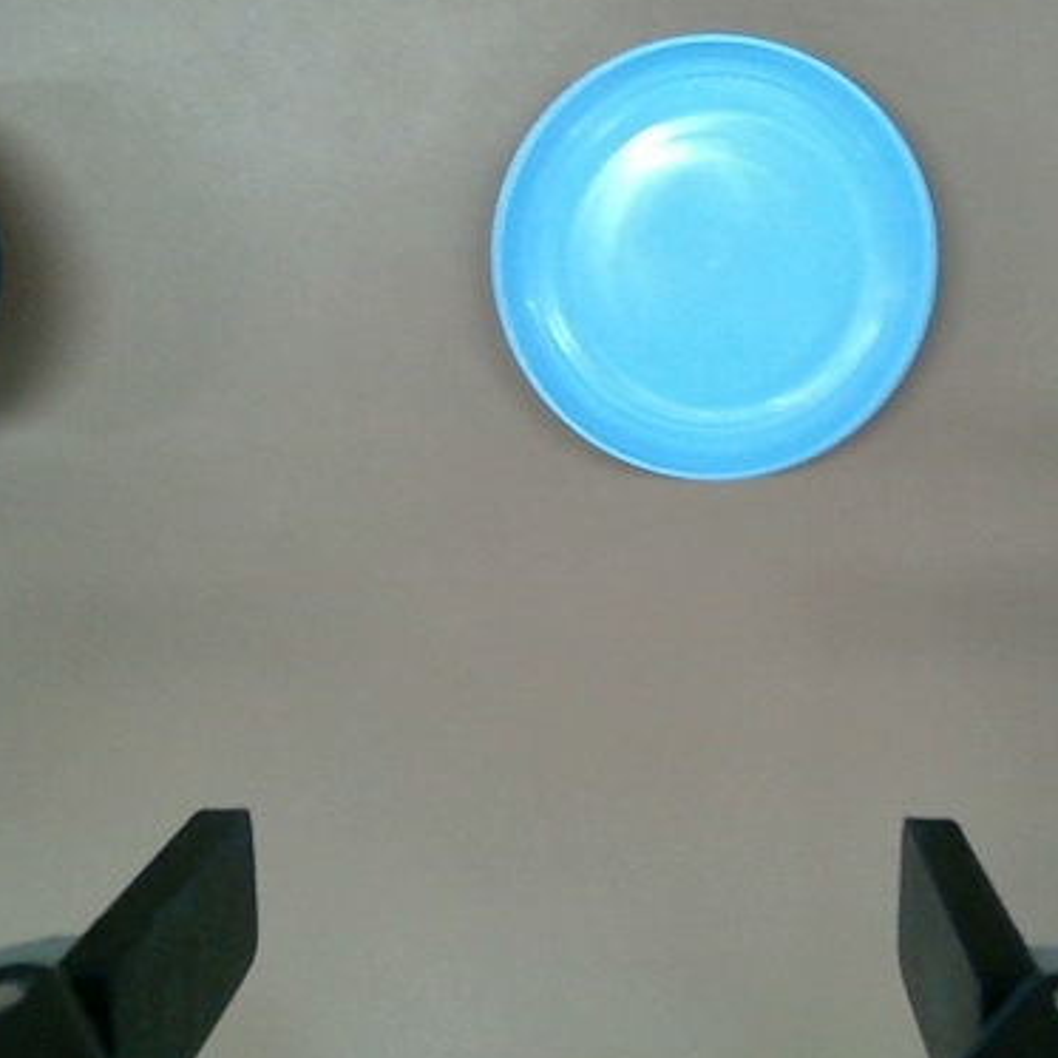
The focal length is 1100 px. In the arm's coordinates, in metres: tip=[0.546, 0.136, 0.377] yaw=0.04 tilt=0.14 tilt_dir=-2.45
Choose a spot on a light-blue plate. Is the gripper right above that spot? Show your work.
Light-blue plate: pixel (719, 219)
Where the gripper would land: (714, 410)
Gap right in the image ≈ 0.003 m
Gap up in the image ≈ 0.088 m
Image right, in the arm's axes = (cos(yaw), sin(yaw)) = (cos(0.04), sin(0.04)) = (0.999, 0.040)
Image up, in the arm's axes = (-sin(yaw), cos(yaw)) = (-0.040, 0.999)
Move = gap right · image right + gap up · image up = 0.003 · (0.999, 0.040) + 0.088 · (-0.040, 0.999) = (-0.001, 0.088) m
New position = tip + move = (0.546, 0.136) + (-0.001, 0.088) = (0.545, 0.224) m
Distance to move = √((-0.001)² + 0.088²) = 0.088 m
Lined up (within 0.02 m)? 0.088 ≥ 0.02, so no
